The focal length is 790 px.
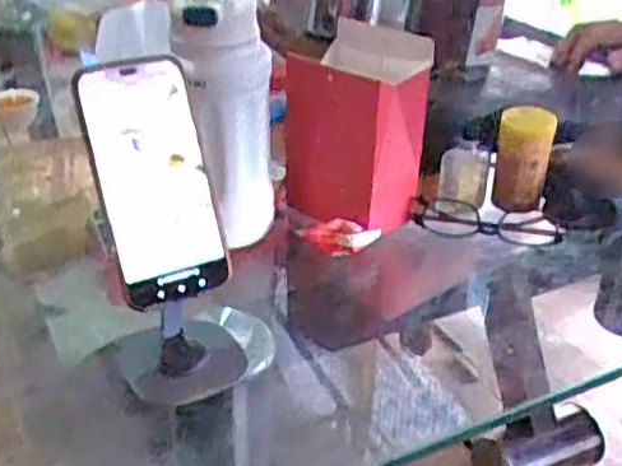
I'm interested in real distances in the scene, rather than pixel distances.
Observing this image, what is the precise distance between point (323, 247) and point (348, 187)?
0.13 meters

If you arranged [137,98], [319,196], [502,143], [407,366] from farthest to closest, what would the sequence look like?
[407,366], [319,196], [502,143], [137,98]

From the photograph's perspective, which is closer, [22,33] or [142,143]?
[142,143]

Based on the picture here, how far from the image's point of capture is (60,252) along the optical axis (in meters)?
0.90

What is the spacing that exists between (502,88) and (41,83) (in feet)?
2.96

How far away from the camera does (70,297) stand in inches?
35.87

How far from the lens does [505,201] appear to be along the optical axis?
0.76 m

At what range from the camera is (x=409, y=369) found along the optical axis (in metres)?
1.20

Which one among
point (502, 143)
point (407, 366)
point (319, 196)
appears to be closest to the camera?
point (502, 143)

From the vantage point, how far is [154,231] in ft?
1.68

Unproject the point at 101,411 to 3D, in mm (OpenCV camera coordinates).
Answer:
(-258, 220, 965)

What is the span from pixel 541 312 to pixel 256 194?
0.73m

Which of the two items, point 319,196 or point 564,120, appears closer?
point 564,120

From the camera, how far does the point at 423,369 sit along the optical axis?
120.2cm

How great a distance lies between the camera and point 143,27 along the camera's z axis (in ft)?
2.68

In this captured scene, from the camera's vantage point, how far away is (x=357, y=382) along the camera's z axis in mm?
1207

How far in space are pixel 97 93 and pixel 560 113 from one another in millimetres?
427

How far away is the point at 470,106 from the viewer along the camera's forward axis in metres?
0.70

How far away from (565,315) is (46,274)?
31.37 inches

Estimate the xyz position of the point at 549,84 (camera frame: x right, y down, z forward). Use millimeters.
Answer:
(221, -137, 735)

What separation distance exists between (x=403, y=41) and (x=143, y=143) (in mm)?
227

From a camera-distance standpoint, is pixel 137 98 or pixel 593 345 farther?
pixel 593 345

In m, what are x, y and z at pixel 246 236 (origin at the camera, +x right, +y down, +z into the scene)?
(-0.057, 0.003, 0.703)
